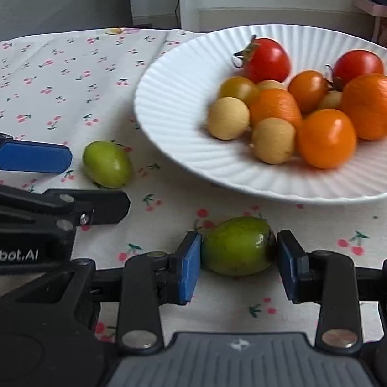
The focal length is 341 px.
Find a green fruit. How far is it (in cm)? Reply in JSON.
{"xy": [239, 246], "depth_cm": 13.0}
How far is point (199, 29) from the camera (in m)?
1.236
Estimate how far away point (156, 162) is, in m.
0.217
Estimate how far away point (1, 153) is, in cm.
15.3
